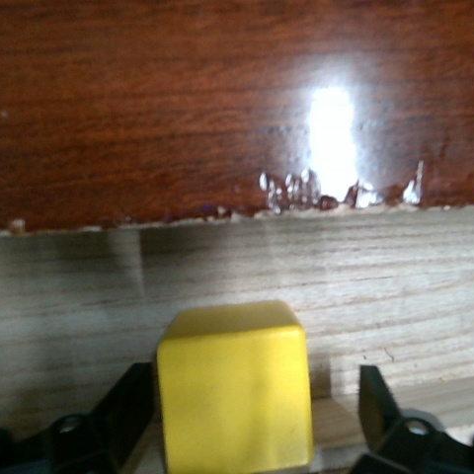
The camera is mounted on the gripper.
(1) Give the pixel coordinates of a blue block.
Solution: No blue block in view
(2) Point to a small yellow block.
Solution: (234, 386)
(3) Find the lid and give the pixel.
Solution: Not in view
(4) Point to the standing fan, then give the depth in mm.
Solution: Not visible
